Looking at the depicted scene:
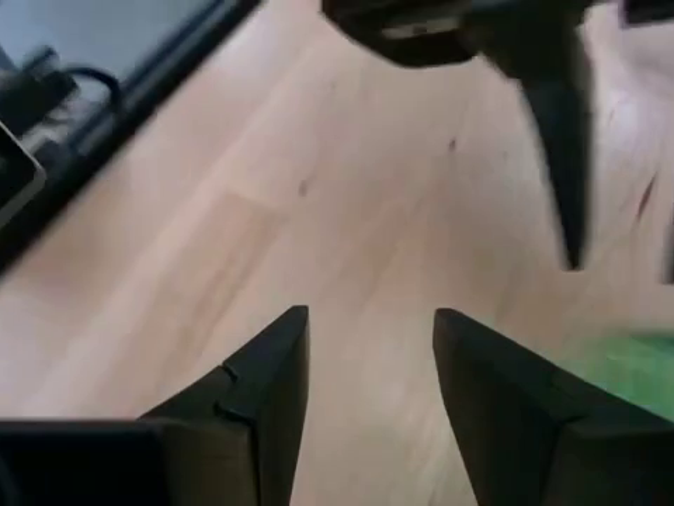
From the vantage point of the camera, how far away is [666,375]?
0.527 feet

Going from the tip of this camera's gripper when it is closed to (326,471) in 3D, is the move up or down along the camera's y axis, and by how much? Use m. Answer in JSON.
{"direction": "down", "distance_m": 0.052}

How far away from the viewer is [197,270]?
182 mm

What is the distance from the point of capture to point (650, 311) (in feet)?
0.565

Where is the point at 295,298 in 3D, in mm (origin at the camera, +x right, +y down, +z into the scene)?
(-16, 18, 176)

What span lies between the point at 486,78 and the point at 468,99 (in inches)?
0.74

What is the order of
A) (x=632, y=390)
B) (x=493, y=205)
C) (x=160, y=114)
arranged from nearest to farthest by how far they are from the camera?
(x=632, y=390)
(x=493, y=205)
(x=160, y=114)

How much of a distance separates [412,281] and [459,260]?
0.072 feet

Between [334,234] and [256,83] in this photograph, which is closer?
[334,234]

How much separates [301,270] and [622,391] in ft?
0.405

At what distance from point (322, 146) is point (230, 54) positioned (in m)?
0.084

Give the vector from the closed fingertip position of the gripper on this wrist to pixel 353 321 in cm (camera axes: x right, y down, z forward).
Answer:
(-0.4, 0.7, 6.2)

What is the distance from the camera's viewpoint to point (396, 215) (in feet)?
0.637

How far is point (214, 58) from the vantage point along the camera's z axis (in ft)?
0.801

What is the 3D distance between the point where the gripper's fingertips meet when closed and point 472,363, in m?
0.030

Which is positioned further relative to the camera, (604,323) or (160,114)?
(160,114)

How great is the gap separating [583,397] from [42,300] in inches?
7.38

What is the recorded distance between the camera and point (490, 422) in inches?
3.04

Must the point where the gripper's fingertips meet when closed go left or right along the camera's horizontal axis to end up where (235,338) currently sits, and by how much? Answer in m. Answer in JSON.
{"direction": "left", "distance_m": 0.048}

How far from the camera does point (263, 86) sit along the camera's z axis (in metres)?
0.233

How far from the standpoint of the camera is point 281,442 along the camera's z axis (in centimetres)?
7.7

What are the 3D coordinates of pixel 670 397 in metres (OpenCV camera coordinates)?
(0.116, 0.050, 0.157)

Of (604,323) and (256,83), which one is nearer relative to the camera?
(604,323)

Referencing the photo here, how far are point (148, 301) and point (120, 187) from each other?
2.35 inches

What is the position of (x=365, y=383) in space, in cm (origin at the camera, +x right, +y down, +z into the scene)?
(1.0, 4.6, 16.0)

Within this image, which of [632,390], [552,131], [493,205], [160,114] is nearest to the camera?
[552,131]

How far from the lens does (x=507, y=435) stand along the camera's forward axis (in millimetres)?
71
